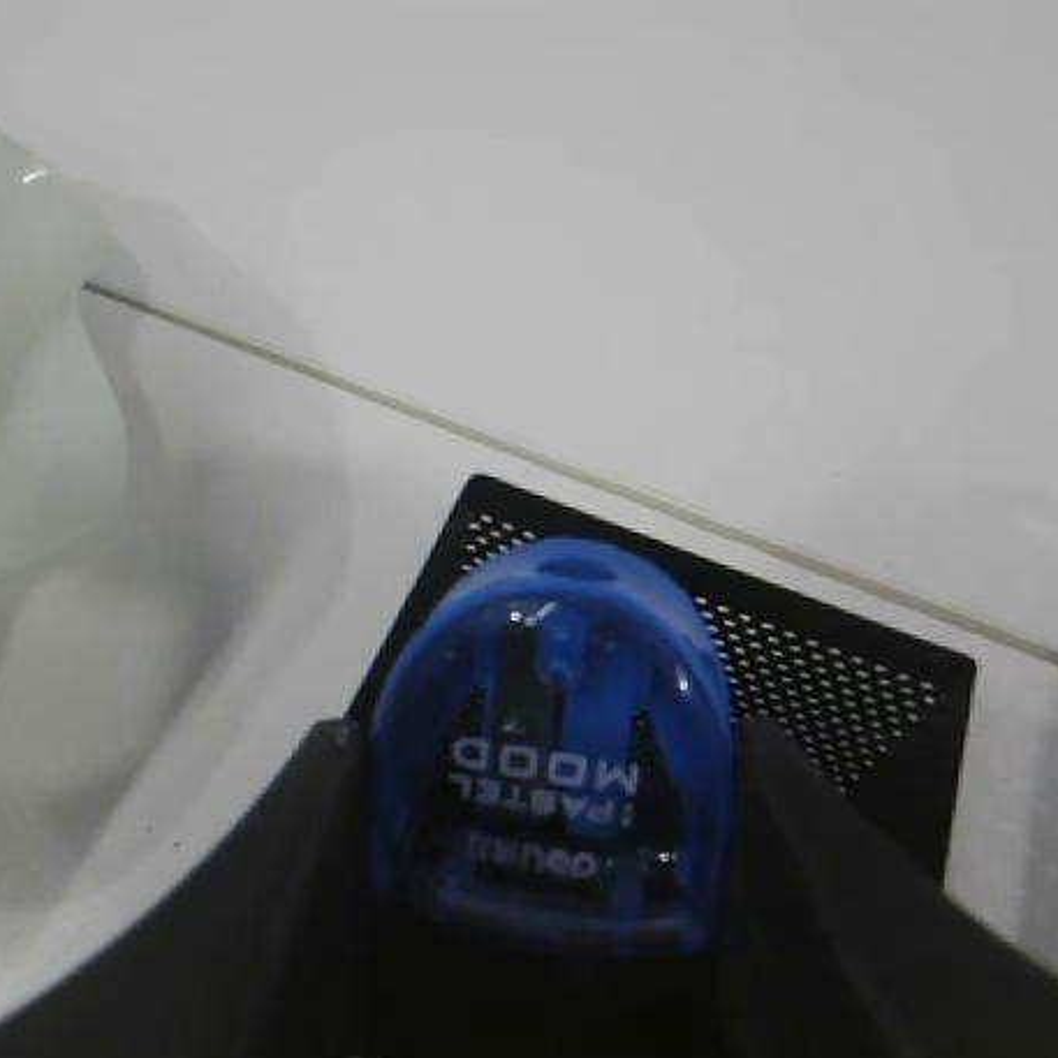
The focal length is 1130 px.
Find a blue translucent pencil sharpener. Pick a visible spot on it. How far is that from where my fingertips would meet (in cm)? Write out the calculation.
Where the fingertips would meet: pixel (536, 749), depth ≈ 12.1 cm
Blue translucent pencil sharpener: pixel (556, 711), depth ≈ 10.7 cm
Ahead = object depth − fingertip depth = 10.7 − 12.1 = -1.4 cm
Right of the fingertips ≈ 0.2 cm
Down from the fingertips ≈ -0.7 cm
Distance = √(ahead² + right² + down²) = √((-1.4)² + 0.2² + (-0.7)²) = 1.6 cm
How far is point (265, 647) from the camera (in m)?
0.25
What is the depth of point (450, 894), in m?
0.11
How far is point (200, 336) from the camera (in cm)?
30.5
